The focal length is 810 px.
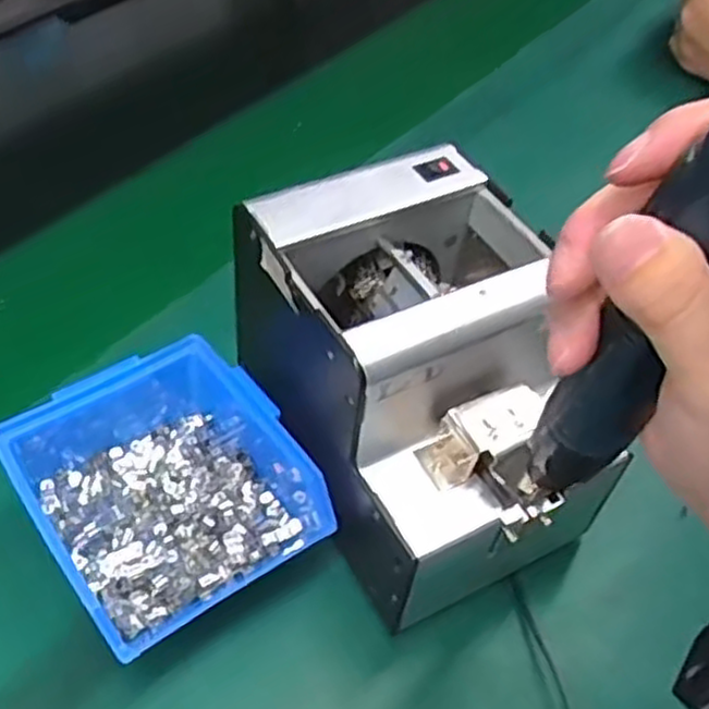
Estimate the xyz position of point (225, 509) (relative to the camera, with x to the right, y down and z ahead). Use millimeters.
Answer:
(-68, 82, 419)

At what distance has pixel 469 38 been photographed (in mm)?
724

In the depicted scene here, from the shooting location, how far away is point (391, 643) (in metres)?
0.40

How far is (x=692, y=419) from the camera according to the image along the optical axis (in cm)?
22.2

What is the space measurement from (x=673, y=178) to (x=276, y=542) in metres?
0.27

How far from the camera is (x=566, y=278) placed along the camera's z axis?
0.766ft

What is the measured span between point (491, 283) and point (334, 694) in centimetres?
20.8

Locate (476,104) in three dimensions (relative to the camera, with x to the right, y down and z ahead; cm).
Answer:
(10.6, -21.9, 72.8)

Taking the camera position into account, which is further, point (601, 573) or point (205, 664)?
point (601, 573)

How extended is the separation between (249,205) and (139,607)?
20.0 cm

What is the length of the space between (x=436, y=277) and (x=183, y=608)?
0.22m

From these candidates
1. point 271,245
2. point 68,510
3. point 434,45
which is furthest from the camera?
point 434,45

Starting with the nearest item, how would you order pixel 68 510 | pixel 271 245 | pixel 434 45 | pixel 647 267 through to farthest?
pixel 647 267 < pixel 271 245 < pixel 68 510 < pixel 434 45

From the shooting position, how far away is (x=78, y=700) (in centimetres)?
36.1

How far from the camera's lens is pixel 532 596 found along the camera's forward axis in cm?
42.1

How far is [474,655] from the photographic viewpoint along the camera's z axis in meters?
0.40

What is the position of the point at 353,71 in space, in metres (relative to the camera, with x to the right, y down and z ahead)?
(-0.002, -0.246, 0.717)

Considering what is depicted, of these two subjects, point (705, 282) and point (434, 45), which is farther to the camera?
point (434, 45)

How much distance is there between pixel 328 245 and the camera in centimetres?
40.8

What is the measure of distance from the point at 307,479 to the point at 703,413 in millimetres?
216

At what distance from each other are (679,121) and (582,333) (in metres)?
0.06

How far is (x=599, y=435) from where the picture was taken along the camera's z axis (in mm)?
291

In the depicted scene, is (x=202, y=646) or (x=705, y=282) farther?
(x=202, y=646)
